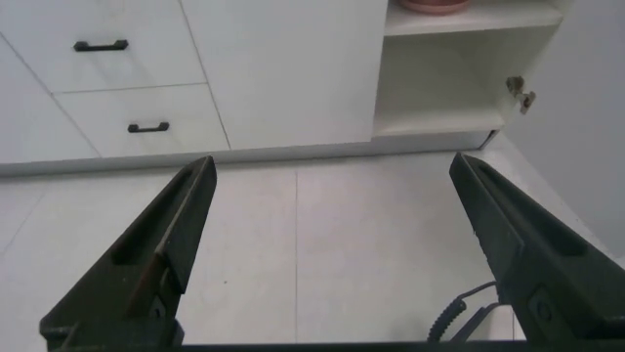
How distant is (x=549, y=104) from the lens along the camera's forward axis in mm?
711

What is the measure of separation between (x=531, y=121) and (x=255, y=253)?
75.5cm

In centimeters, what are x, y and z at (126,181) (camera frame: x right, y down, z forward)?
(-55.0, -0.2, 95.3)

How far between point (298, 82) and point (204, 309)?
1.797ft

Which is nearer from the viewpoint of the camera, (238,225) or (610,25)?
(610,25)

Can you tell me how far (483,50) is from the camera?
0.908m

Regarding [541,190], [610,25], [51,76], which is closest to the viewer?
[610,25]

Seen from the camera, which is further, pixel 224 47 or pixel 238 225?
pixel 238 225

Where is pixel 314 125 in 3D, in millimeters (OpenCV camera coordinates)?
(14, -145, 827)

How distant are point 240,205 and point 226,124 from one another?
0.224 metres

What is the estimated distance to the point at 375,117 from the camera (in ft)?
2.975

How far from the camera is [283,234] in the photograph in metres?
0.821

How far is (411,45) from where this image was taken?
44.46 inches

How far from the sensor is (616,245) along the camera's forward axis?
24.23 inches

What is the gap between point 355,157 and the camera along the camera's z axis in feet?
3.212

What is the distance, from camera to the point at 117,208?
2.925ft

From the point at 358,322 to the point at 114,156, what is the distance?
0.766 metres

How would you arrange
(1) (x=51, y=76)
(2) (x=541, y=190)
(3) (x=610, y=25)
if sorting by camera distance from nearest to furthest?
(3) (x=610, y=25) < (1) (x=51, y=76) < (2) (x=541, y=190)

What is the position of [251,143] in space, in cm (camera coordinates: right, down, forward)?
(-15.6, -10.3, 85.8)

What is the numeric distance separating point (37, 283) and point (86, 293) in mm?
938

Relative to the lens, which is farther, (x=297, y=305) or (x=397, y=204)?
(x=397, y=204)

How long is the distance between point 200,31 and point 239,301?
1.879 feet

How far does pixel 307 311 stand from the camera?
0.694 meters
